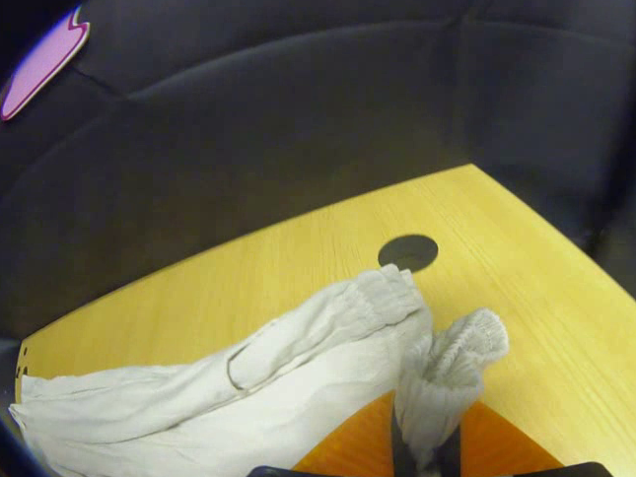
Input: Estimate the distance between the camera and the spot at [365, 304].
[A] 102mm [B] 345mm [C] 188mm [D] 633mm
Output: [C]
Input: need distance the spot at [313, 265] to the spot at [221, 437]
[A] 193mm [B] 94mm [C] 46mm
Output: [A]
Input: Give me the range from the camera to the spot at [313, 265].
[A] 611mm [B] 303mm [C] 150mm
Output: [B]
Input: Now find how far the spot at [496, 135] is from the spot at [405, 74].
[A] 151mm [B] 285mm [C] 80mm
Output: [A]
